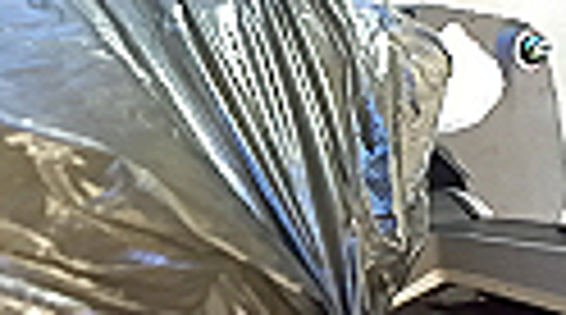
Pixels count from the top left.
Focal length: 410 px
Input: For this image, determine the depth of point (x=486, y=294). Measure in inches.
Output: 10.5 inches
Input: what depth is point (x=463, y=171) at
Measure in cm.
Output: 51.6 centimetres
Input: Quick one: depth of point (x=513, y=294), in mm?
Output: 246 millimetres
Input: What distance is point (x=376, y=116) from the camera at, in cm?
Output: 15.6 centimetres
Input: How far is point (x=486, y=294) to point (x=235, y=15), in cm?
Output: 23.1 centimetres
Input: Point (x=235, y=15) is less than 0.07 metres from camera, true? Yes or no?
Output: no
